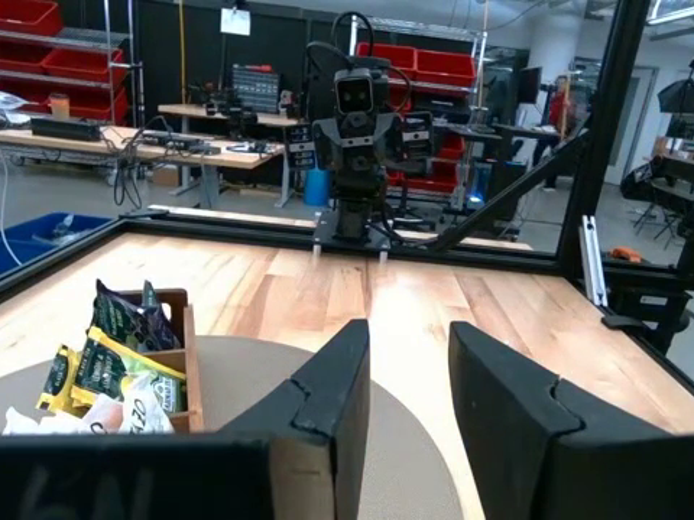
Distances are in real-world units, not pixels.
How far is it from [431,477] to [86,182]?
4.215 metres

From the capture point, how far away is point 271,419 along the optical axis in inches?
2.50

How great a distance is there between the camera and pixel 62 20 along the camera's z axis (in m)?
4.111

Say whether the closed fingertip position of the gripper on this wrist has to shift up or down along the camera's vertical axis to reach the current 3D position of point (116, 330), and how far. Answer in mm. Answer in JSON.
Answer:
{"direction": "down", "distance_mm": 33}

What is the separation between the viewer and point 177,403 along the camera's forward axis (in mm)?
318

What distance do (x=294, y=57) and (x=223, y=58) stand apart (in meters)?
0.666

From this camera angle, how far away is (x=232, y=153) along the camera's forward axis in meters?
2.142

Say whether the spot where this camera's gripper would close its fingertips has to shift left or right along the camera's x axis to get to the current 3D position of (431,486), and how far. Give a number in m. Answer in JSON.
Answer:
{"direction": "right", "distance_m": 0.043}

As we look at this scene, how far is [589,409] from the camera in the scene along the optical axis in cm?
6.2

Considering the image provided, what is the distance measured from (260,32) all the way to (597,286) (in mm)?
4459

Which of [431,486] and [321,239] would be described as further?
[321,239]

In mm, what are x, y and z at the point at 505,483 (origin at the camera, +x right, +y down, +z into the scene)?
(25, 35, 71)

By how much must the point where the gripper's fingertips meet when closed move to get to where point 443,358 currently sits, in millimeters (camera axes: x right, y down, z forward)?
(85, 82, 370)

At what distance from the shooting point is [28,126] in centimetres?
218.3

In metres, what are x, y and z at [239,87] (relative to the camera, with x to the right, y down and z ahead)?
(-0.959, -1.549, 4.251)

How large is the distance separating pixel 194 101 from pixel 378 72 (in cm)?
439.1

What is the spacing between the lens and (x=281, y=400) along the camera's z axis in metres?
0.069

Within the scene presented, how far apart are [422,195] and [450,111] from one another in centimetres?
76.8

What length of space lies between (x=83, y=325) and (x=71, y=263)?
18.4cm

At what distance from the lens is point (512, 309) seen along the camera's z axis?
61.3cm

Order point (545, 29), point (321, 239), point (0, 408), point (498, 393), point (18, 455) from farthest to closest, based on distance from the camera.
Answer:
1. point (545, 29)
2. point (321, 239)
3. point (0, 408)
4. point (498, 393)
5. point (18, 455)

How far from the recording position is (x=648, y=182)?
2.780 ft

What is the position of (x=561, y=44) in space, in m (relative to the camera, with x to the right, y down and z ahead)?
(2.094, -2.103, 4.451)

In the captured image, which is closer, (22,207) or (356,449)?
(356,449)

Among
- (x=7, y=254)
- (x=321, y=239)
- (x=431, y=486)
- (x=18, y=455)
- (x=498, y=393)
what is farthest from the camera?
(x=7, y=254)

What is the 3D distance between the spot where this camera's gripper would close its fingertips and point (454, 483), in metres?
0.260

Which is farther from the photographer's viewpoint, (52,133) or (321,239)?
(52,133)
